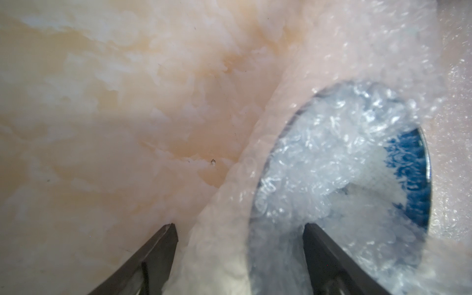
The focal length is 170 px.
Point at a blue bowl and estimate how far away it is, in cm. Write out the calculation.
Position in the image: (413, 166)
Endpoints: (400, 135), (426, 229)
Span in the image = sqrt((426 - 400)^2 + (229 - 135)^2) = 98 px
Physical span ≈ 5.3 cm
Depth = focal length * physical span / span in the image = 170 * 5.3 / 98 = 9.2 cm
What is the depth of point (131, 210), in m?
0.089
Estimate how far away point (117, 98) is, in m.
0.086
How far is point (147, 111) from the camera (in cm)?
9.2
